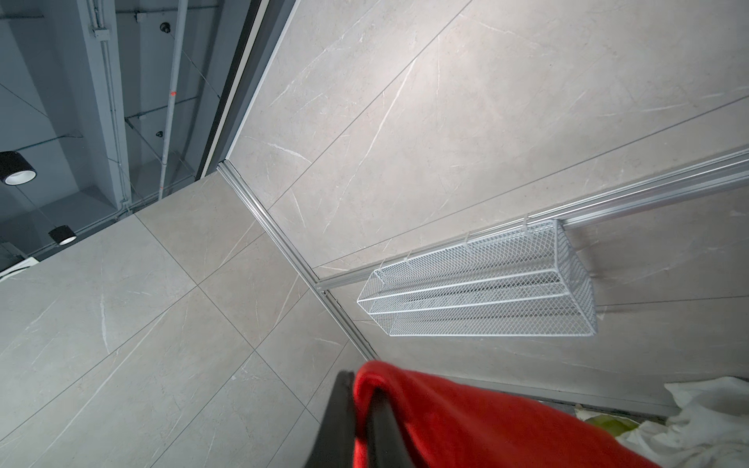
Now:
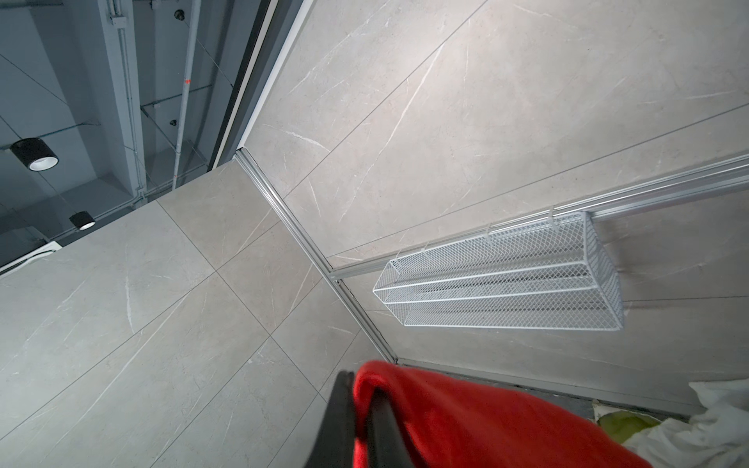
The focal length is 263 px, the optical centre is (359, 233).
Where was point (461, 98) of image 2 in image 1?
[435, 110]
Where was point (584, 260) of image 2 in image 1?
[555, 267]
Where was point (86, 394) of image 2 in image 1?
[56, 419]
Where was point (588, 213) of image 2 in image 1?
[559, 221]
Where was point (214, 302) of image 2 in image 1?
[195, 317]
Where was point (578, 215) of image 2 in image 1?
[550, 222]
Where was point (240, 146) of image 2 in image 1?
[224, 158]
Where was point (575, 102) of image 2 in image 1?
[542, 114]
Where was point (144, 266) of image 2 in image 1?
[120, 283]
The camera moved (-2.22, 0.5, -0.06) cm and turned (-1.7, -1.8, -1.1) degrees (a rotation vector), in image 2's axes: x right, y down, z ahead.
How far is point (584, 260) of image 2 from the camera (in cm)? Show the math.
In image 1: (555, 267)
Lens distortion: small
Corrected for the turn = (555, 267) rotated by (1.7, 1.8, 1.1) degrees = (567, 264)
Parallax in x = 567 − 584 = -17 px
Pixels from centre = 567 − 359 = 208 px
Depth = (focal length × move right − pixels from centre × move ahead) / parallax = (263 × (-2.22) − 208 × (-0.06)) / (-17) = (-583.86 − (-12.48)) / (-17) = -571.38 / (-17) = 33.6 cm
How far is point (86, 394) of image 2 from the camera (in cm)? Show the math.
In image 1: (56, 419)
Lens distortion: small, but non-square pixels can throw off triangulation
Depth ≈ 58.5 cm
